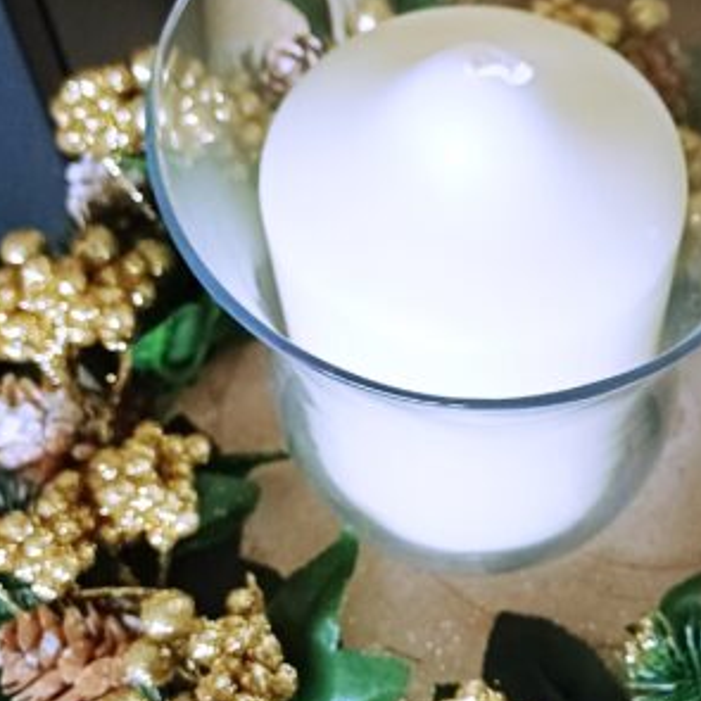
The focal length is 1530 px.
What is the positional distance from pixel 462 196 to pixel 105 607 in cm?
16

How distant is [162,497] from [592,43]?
0.18 metres

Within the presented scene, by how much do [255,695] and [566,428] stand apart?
0.11 metres

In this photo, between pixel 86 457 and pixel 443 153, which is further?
pixel 86 457

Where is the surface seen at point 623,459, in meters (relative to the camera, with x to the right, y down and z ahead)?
(0.09, 0.03, 0.48)

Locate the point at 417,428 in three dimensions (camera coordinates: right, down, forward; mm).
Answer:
(18, 21, 416)

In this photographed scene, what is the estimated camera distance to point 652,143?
1.28 feet

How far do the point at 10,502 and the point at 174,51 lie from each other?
14 cm

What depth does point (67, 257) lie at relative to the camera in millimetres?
481

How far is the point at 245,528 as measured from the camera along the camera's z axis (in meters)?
0.51

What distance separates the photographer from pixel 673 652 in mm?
419

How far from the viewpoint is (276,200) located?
396 millimetres

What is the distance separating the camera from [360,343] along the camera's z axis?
0.39 meters

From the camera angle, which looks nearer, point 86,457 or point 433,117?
point 433,117

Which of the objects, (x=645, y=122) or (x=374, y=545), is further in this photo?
(x=374, y=545)

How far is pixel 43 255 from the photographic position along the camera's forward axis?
477 mm

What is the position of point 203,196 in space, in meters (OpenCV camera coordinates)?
(-0.04, -0.04, 0.45)

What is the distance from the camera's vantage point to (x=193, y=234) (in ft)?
1.37

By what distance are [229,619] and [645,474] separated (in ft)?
0.51

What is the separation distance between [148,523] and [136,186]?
0.11 metres

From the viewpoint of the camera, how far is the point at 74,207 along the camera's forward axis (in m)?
0.51
